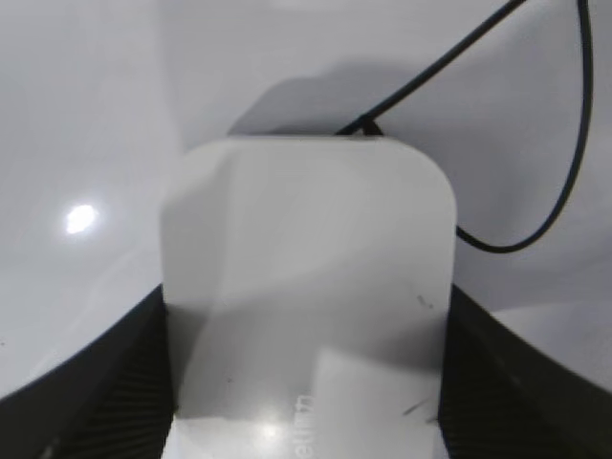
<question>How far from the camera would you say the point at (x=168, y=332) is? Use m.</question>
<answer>0.103 metres</answer>
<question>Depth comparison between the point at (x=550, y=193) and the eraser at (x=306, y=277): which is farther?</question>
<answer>the point at (x=550, y=193)</answer>
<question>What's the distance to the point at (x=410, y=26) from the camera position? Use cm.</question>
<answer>11.4 centimetres</answer>
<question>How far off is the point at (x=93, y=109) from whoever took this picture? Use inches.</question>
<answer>4.8 inches</answer>
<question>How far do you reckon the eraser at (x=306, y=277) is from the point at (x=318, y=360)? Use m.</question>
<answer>0.018 metres</answer>
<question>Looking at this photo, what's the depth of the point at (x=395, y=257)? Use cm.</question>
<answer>9.9 centimetres</answer>
